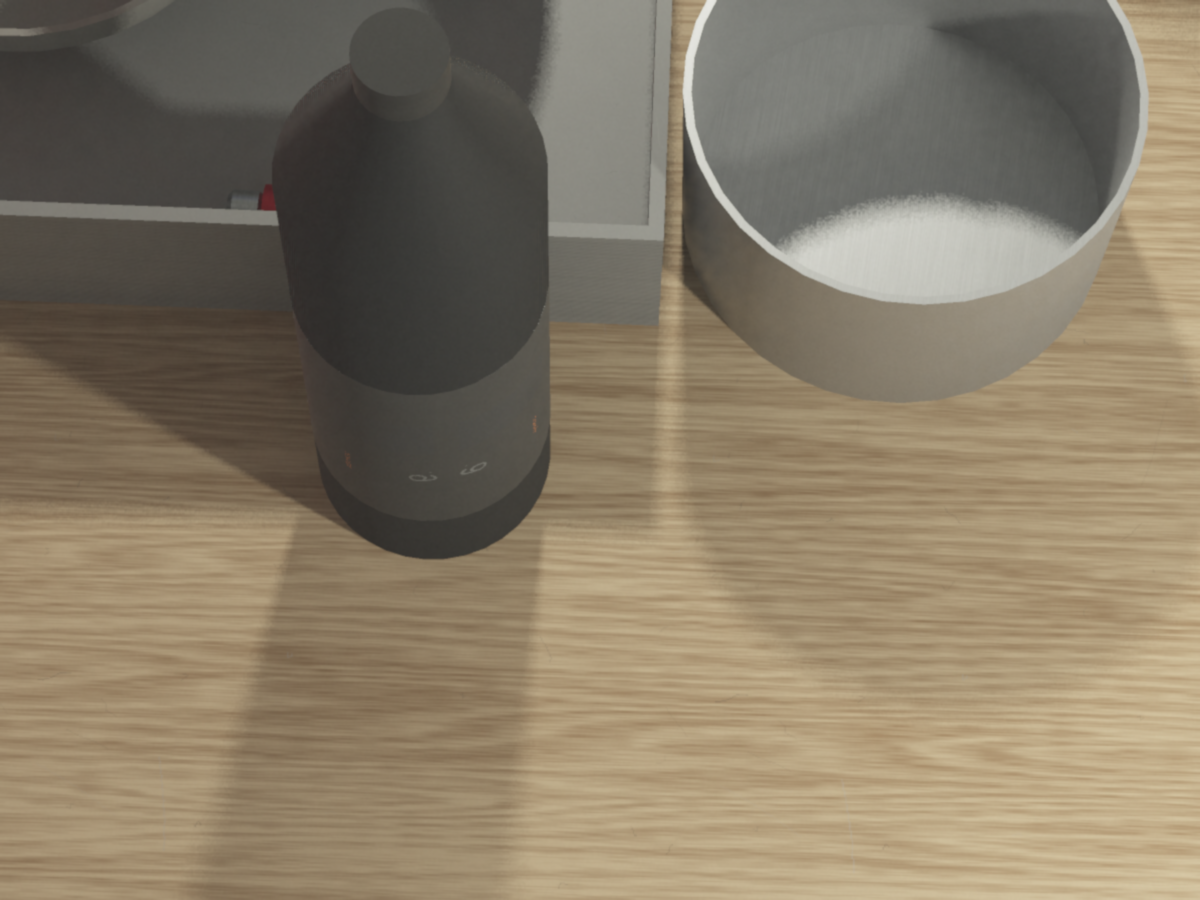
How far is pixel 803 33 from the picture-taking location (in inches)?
55.53

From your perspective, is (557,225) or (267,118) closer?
(557,225)

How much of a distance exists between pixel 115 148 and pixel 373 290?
0.308 metres

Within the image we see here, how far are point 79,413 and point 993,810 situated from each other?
37.4 centimetres

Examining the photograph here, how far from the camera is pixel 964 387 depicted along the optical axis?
1.357 m

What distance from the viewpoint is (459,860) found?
129.1 centimetres

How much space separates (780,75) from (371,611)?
0.894 ft

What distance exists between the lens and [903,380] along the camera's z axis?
134.0 centimetres

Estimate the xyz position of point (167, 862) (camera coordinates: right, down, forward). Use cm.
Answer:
(-15.6, 14.9, 129.0)

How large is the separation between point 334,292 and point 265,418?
0.755 ft

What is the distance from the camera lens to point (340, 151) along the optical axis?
109.6 cm

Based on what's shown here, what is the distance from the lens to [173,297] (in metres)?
1.366

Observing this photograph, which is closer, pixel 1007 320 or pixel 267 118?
pixel 1007 320

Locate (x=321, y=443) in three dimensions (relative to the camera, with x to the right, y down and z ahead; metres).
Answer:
(-0.100, -0.002, 1.289)

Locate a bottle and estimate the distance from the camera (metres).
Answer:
(420, 289), 1.119 metres

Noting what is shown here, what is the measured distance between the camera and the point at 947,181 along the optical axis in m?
1.393

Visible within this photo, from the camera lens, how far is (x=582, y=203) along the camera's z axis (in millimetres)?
1389
